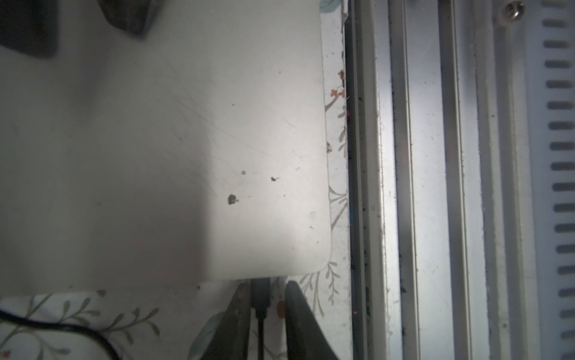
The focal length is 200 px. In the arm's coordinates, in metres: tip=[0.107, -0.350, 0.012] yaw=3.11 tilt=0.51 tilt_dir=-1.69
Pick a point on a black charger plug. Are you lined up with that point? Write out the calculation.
Black charger plug: pixel (260, 294)
Where the gripper would land: (274, 290)
Error right in the picture ≈ -0.007 m
Error up in the picture ≈ -0.001 m
Picture right, in the arm's axes = (cos(yaw), sin(yaw)) = (cos(3.11), sin(3.11)) = (-1.000, 0.032)
Picture up, in the arm's axes = (-sin(yaw), cos(yaw)) = (-0.032, -1.000)
Move = error right × picture right + error up × picture up = -0.007 × (-1.000, 0.032) + (-0.001) × (-0.032, -1.000) = (0.007, 0.001) m
Goal = tip + move = (0.107, -0.350) + (0.007, 0.001) = (0.114, -0.349) m
Length of the move = √(0.007² + 0.001²) = 0.007 m
Lined up (within 0.02 m)? 0.007 < 0.02, so yes
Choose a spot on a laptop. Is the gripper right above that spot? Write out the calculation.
Laptop: pixel (156, 156)
Where the gripper would land: (274, 290)
Error right in the picture ≈ -0.053 m
Error up in the picture ≈ 0.059 m
Picture right, in the arm's axes = (cos(yaw), sin(yaw)) = (cos(3.11), sin(3.11)) = (-1.000, 0.032)
Picture up, in the arm's axes = (-sin(yaw), cos(yaw)) = (-0.032, -1.000)
Move = error right × picture right + error up × picture up = -0.053 × (-1.000, 0.032) + 0.059 × (-0.032, -1.000) = (0.051, -0.061) m
Goal = tip + move = (0.107, -0.350) + (0.051, -0.061) = (0.158, -0.411) m
Length of the move = √(0.051² + (-0.061)²) = 0.080 m
Lined up (within 0.02 m)? 0.080 ≥ 0.02, so no
